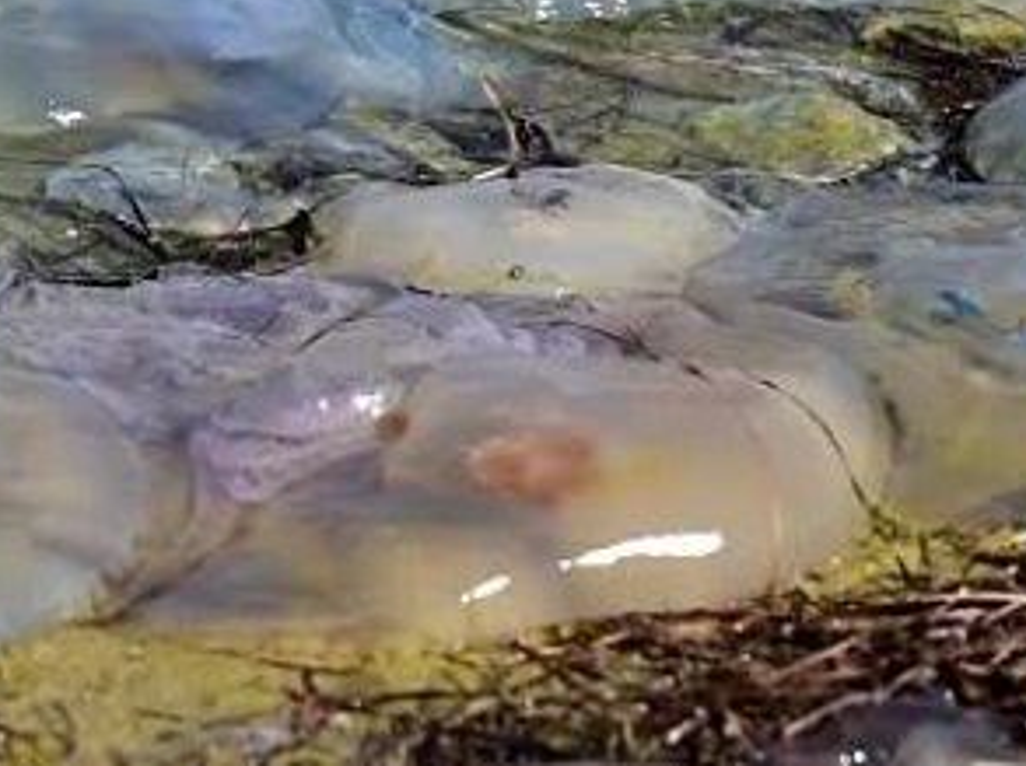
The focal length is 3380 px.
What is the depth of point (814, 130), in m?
3.955
